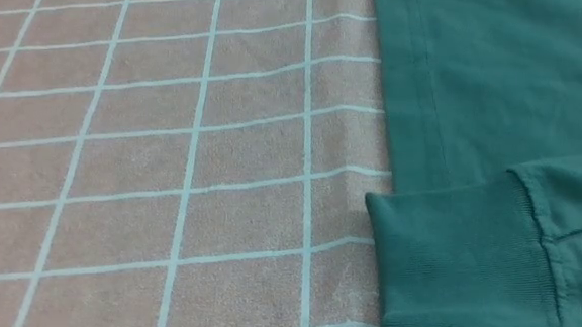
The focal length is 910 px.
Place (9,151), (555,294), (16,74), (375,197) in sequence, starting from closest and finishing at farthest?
(555,294)
(375,197)
(9,151)
(16,74)

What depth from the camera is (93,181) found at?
0.370m

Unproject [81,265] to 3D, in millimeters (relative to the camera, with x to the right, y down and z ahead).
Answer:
(-74, 36, 332)

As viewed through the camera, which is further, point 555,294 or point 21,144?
point 21,144

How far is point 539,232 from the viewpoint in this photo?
1.026ft

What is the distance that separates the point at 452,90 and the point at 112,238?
6.01 inches

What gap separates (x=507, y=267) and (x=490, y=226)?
0.021 meters

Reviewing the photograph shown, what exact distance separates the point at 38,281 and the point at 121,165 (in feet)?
0.215

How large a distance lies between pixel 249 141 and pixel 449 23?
0.120 metres

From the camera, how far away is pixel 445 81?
39.2 centimetres

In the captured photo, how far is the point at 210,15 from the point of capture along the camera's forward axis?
0.463m

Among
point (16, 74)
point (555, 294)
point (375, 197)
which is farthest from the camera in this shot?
point (16, 74)

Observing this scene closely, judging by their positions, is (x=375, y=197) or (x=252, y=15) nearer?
(x=375, y=197)

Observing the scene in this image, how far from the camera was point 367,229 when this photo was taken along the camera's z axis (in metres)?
0.327

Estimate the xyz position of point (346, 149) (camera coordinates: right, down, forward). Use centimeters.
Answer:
(2.2, -0.5, 36.4)

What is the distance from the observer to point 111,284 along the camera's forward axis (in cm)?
32.3

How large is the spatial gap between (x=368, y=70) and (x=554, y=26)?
0.091 meters

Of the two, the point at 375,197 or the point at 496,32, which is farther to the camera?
the point at 496,32

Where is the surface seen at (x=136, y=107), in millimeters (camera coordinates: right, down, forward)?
(-67, -24, 406)

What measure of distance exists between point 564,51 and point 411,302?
0.538 feet

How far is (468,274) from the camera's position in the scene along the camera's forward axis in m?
0.301

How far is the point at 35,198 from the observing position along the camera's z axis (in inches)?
14.36

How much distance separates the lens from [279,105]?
0.394m
